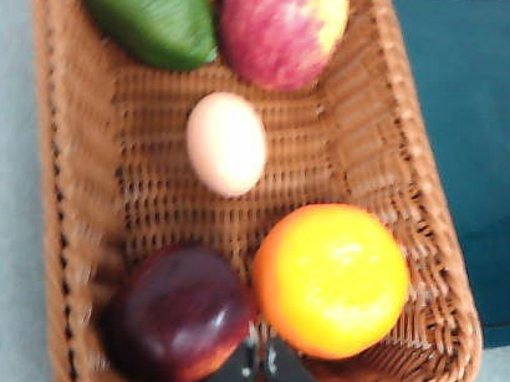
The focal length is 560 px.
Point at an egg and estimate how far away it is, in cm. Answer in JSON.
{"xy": [227, 137], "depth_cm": 29.6}
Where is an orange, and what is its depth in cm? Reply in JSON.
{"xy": [329, 265], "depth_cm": 26.4}
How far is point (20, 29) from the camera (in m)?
0.346
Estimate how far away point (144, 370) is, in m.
0.246
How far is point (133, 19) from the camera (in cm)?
30.2
